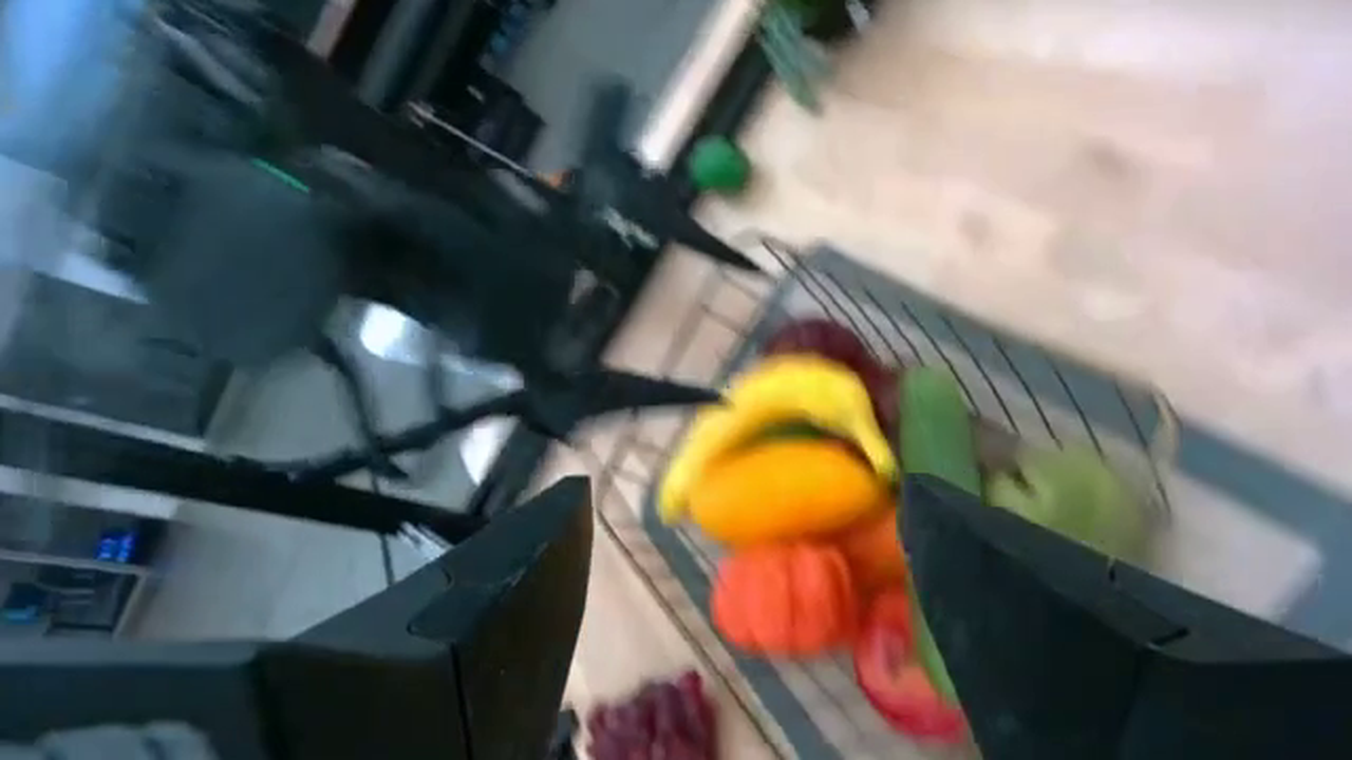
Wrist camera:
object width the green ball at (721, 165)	57 millimeters
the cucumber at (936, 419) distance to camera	340 millimeters
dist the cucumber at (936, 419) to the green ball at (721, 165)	390 millimeters
